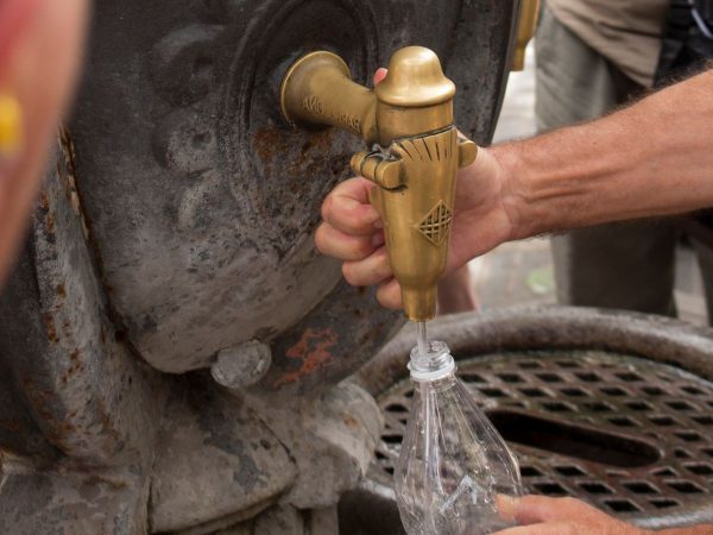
(1) Which of the decorative brass cap or the drain cover slot is the shorter distance from the camera? Reply in plain English.
Solution: From the camera's viewpoint, the closer of the decorative brass cap and the drain cover slot is the decorative brass cap.
(2) Distance from the decorative brass cap seen at (415,80) to the drain cover slot seen at (573,440)? Use feet. A rough figure will do. Reply in plain English.
Solution: The vector from the drain cover slot seen at (573,440) to the decorative brass cap seen at (415,80) has a length of 2 feet.
